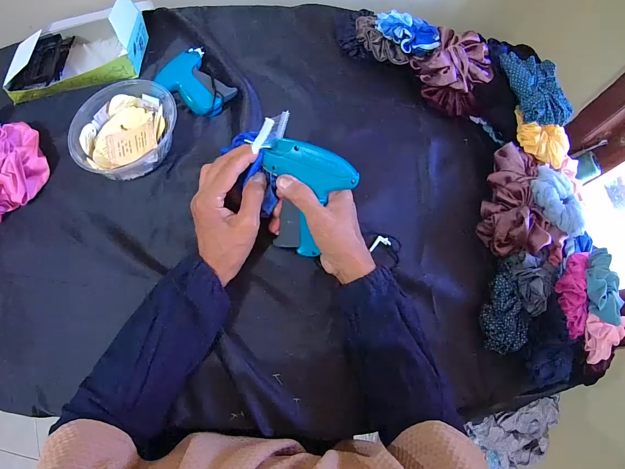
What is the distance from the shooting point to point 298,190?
34.4 centimetres

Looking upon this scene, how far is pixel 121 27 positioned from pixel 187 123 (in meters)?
0.19

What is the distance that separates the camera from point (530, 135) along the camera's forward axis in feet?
1.50

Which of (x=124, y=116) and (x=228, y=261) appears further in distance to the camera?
(x=124, y=116)

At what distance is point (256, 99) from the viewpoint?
0.47 meters

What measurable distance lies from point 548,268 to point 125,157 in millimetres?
616

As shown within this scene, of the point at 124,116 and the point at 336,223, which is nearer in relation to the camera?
the point at 336,223

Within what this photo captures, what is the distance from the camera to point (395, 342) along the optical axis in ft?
1.14

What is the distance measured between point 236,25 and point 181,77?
0.18 metres

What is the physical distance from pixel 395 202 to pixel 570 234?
30.0cm

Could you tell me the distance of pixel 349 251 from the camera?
0.35 m

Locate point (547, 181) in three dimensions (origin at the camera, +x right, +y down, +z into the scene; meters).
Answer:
(0.351, -0.086, 0.410)

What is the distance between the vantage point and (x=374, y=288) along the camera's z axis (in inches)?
13.89

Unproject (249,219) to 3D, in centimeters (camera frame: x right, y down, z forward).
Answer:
(-6.1, -1.5, 33.2)

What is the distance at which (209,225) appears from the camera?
1.092 ft

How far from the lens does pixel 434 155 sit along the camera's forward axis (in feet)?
1.65

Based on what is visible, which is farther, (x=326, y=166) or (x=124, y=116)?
(x=124, y=116)

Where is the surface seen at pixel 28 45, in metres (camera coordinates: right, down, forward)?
(-0.458, -0.349, 0.360)

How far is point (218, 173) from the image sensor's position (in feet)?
1.10

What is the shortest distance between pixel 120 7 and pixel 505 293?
684mm

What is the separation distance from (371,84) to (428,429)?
507 millimetres
